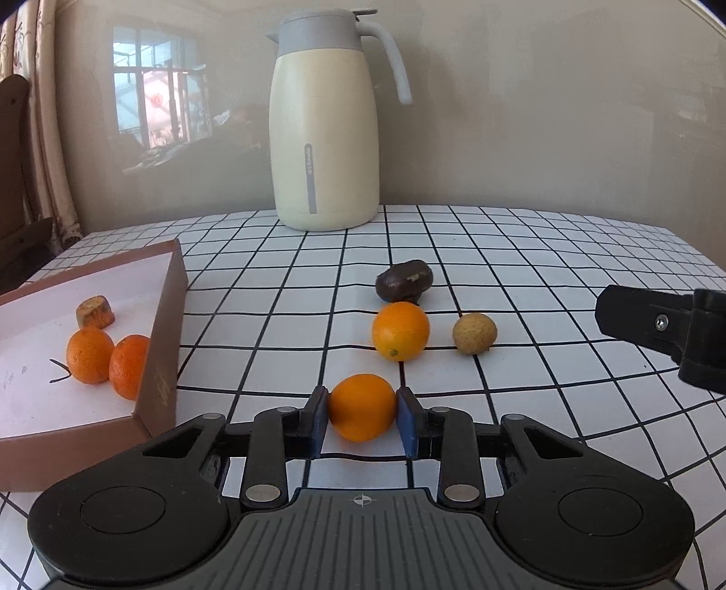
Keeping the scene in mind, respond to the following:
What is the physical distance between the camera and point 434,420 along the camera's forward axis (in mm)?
102

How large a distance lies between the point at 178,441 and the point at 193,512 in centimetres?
3.2

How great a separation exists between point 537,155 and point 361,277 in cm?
37.2

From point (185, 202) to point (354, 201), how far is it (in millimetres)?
320

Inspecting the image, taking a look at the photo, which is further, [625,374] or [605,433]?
[625,374]

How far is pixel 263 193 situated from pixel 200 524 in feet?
1.660

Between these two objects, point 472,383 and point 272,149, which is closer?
point 472,383

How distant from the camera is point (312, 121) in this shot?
31.0 cm

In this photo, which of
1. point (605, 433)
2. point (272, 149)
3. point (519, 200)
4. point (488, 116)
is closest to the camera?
point (605, 433)

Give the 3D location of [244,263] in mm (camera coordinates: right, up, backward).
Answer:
(-117, 49, -320)

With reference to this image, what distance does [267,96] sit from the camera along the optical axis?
0.406 meters

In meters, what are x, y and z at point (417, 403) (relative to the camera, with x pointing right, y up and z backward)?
(0.020, -0.032, -0.119)

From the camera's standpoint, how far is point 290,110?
12.14 inches

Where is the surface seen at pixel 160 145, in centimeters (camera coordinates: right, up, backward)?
(-33.6, 27.7, -43.9)

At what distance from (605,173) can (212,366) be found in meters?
0.618

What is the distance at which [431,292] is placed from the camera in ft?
0.862

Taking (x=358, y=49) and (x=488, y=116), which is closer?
(x=358, y=49)

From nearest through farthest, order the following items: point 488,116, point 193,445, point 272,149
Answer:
point 193,445, point 272,149, point 488,116

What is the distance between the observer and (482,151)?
0.437 m

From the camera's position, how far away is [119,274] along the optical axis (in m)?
0.250

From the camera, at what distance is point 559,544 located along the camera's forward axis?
0.135 feet

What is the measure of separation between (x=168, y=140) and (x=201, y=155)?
0.073 metres

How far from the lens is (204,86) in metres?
0.391
